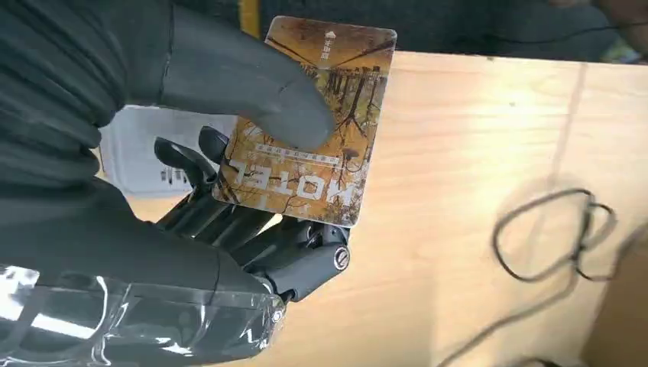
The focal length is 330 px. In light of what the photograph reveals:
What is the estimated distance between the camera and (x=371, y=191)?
303 mm
